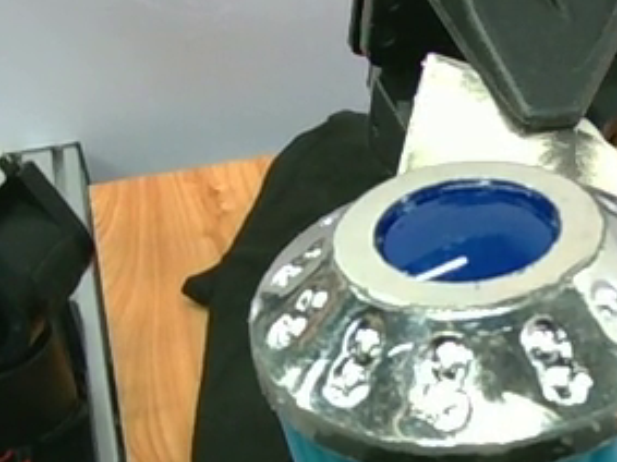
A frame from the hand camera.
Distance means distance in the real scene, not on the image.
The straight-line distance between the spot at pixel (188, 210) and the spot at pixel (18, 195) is 25.1 centimetres.
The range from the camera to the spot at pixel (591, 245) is 7.4 centimetres.
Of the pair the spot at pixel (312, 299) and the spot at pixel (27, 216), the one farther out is the spot at pixel (27, 216).
